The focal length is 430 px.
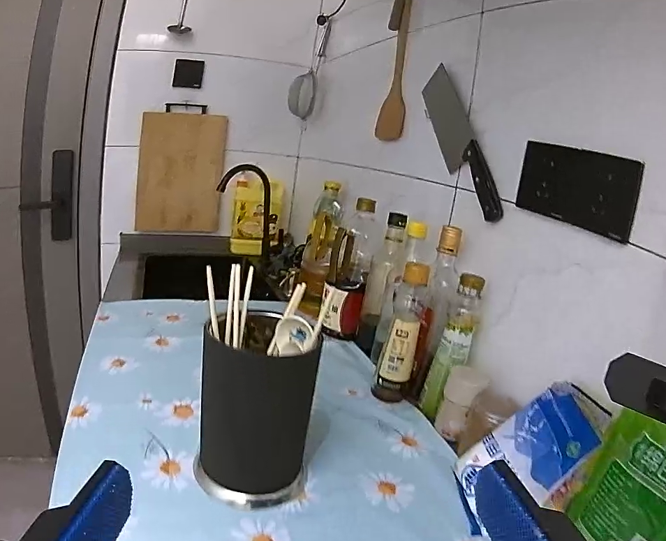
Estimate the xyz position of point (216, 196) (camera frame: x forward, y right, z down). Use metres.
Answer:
(1.261, -0.345, -0.230)

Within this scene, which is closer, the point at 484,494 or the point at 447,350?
the point at 484,494

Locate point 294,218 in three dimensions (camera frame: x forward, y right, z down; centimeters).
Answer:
(135.1, -12.0, -16.4)

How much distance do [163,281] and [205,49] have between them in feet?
2.333

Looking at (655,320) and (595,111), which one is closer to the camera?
(655,320)

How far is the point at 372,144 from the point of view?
35.13 inches

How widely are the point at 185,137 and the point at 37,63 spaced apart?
54.4 centimetres

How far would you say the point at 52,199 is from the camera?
1.090m

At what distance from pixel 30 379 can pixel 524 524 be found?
1596 mm

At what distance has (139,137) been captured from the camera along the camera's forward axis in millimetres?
1143

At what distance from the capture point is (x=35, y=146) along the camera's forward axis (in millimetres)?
1031

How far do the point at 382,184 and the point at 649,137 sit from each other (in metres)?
0.554

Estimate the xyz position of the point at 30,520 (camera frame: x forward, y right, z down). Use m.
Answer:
(1.016, -1.040, 0.807)

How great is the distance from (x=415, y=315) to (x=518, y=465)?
9.58 inches

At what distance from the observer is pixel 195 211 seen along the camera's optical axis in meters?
1.250

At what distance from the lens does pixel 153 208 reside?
119.8 centimetres

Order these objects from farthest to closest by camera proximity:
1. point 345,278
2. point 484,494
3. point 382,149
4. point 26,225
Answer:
1. point 26,225
2. point 382,149
3. point 345,278
4. point 484,494

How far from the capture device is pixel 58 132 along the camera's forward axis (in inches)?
41.28

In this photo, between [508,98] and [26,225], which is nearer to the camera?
[508,98]

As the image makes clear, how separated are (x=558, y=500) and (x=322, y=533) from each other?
9.65 inches

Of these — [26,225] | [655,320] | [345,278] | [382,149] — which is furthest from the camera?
[26,225]

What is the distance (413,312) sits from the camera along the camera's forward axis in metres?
0.572

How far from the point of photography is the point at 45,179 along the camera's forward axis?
107.2 cm
